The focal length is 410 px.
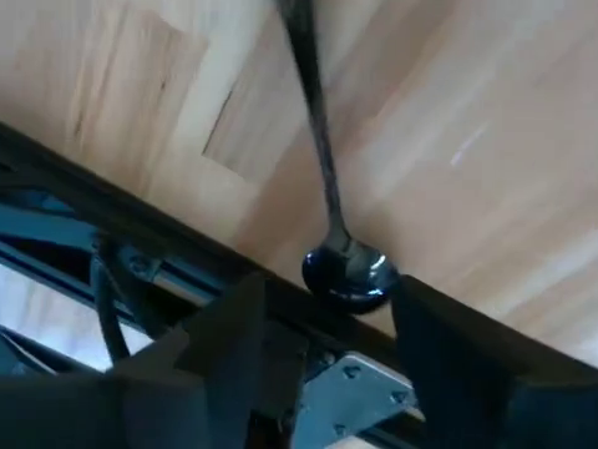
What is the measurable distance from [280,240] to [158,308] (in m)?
0.07

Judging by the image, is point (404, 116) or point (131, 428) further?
point (404, 116)

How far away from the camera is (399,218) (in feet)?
0.59

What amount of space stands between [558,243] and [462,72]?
0.09m

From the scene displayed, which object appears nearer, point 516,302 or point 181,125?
point 181,125

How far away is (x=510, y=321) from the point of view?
20.5 cm

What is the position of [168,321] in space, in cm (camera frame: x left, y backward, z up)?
(6.9, -21.2, -5.1)

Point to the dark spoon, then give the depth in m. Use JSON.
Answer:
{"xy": [332, 237], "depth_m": 0.190}

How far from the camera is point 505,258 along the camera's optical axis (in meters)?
0.18

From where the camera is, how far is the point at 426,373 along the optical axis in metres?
0.08

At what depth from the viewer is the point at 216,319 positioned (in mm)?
75

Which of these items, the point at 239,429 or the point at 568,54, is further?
the point at 568,54

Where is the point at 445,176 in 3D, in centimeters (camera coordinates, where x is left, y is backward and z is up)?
(-6.0, -16.5, 2.0)

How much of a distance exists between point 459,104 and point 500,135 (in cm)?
2.0

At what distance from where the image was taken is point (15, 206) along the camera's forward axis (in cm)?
16.6

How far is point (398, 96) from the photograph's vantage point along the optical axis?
0.490 feet

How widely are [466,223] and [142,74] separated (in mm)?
150

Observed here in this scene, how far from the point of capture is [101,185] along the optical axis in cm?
18.9
